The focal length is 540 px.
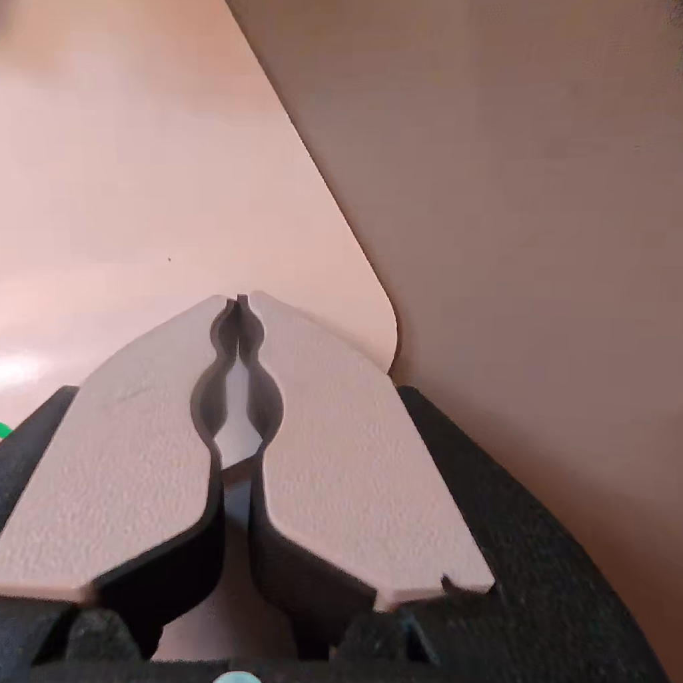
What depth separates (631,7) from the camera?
0.166 meters

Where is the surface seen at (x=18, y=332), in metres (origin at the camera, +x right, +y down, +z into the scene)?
(-0.093, -0.003, 0.140)

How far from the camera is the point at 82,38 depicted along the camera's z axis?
0.501 ft

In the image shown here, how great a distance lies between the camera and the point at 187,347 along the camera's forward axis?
0.102 metres

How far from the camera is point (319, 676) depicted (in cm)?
5.3

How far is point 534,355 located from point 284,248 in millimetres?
71

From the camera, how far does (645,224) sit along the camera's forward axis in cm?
15.8

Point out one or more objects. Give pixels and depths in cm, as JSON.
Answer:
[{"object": "tan table", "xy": [466, 115], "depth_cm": 15.9}]

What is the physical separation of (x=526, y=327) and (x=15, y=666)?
0.135m

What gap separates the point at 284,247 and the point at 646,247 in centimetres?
9.4

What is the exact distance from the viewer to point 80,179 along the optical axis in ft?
0.482

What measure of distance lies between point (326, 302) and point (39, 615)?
0.348 feet

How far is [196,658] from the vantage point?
0.135 meters

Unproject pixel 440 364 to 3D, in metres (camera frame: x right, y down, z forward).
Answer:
(0.024, 0.006, 0.149)

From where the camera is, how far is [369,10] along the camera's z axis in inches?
6.33
